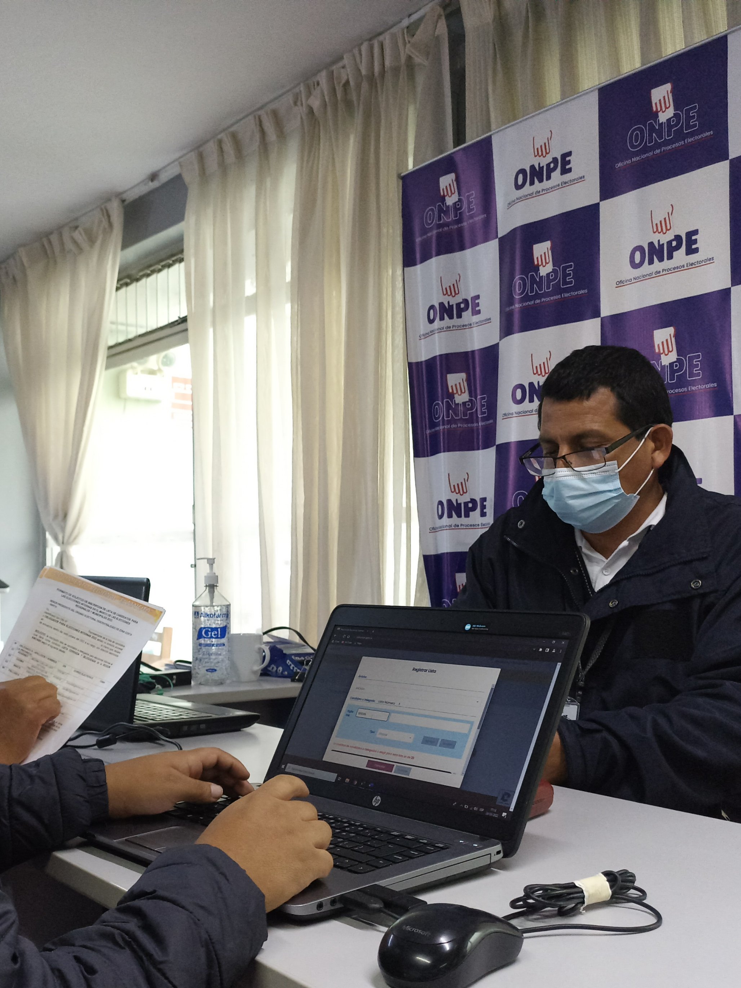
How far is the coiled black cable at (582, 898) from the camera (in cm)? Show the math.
Opposite edges: (503, 917), (661, 917)
True size ~ 13.0 cm
Apparent size = 661 - 503 = 158 px
Focal length ~ 1000 px
Distance from the camera = focal length * true size / apparent size = 1000 * 13.0 / 158 = 82.3 cm
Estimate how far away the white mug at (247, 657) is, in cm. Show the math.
Opposite edges: (245, 632), (245, 681)
True size ~ 13.9 cm
Apparent size = 681 - 632 = 49 px
Distance from the camera = focal length * true size / apparent size = 1000 * 13.9 / 49 = 283.7 cm
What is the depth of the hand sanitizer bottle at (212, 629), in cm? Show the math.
Opposite edges: (212, 557), (212, 685)
True size ~ 35.2 cm
Apparent size = 685 - 557 = 128 px
Distance from the camera = focal length * true size / apparent size = 1000 * 35.2 / 128 = 275.0 cm
